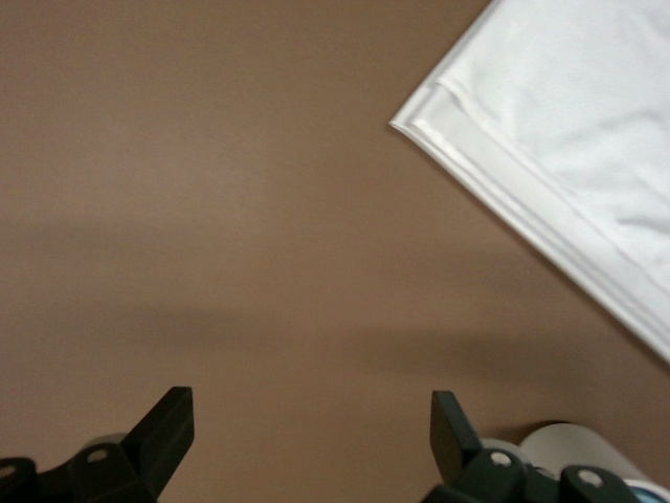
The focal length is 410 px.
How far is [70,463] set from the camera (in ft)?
0.335

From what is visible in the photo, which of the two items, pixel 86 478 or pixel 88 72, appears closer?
pixel 86 478

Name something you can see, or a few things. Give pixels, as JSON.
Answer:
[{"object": "cloth", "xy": [556, 137]}]

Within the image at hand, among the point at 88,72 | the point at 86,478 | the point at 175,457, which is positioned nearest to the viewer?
the point at 86,478

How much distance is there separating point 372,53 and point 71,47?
23.7 cm

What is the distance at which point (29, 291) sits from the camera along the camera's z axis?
1.100 feet

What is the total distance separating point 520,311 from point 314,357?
0.176 m

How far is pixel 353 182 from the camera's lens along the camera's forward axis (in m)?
0.323

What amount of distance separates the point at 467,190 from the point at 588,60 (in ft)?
0.451

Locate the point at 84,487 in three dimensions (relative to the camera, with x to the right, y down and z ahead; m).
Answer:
(-0.057, 0.052, 0.091)

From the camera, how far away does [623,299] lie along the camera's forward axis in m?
0.344

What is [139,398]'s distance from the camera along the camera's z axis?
342mm

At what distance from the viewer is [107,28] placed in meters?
0.317

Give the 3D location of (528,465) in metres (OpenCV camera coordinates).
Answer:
(0.051, 0.057, 0.109)

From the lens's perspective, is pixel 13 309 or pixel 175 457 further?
pixel 13 309

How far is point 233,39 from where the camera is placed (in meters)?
0.316

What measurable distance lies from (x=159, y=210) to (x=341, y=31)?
0.202 meters

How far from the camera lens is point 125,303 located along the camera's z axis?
1.101 ft
